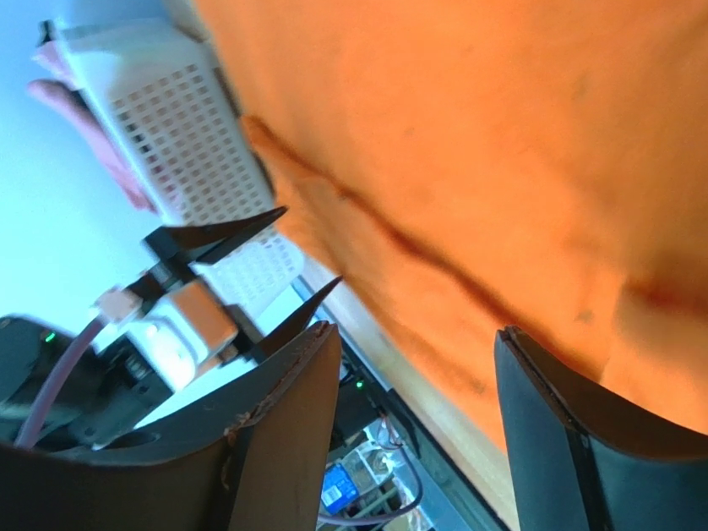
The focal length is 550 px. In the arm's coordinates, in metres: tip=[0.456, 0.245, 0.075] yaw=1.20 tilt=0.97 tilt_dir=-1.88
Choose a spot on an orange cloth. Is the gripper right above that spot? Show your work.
Orange cloth: pixel (617, 154)
Where the gripper would land: (557, 238)
Error right in the picture: about 0.010 m
Error up in the picture: about 0.043 m
Picture right, in the arm's axes = (cos(yaw), sin(yaw)) = (cos(1.20), sin(1.20)) = (0.362, 0.932)
Picture up, in the arm's axes = (-sin(yaw), cos(yaw)) = (-0.932, 0.362)
Move = error right * picture right + error up * picture up = 0.010 * (0.362, 0.932) + 0.043 * (-0.932, 0.362) = (-0.036, 0.025) m
Target = tip + move = (0.456, 0.245) + (-0.036, 0.025) = (0.420, 0.270) m
Length of the move = sqrt((-0.036)^2 + 0.025^2) = 0.044 m
Lined up (within 0.02 m)? 0.044 >= 0.02, so no
